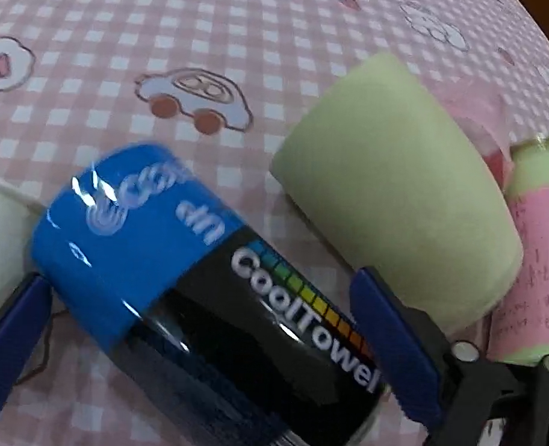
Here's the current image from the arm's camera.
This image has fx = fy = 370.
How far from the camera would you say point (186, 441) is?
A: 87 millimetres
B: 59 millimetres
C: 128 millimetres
C: 128 millimetres
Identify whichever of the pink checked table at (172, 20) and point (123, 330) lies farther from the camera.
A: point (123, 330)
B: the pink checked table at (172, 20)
B: the pink checked table at (172, 20)
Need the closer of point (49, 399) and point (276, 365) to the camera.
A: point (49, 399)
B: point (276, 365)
B: point (276, 365)
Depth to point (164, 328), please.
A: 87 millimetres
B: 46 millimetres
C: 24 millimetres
A: 87 millimetres
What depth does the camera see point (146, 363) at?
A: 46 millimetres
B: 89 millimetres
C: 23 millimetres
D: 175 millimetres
B: 89 millimetres
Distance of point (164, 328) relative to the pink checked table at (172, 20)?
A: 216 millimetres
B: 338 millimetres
A: 216 millimetres
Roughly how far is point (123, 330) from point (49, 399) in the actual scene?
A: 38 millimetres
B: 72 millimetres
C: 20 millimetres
B: 72 millimetres
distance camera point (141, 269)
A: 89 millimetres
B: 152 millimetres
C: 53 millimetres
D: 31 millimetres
A: 89 millimetres
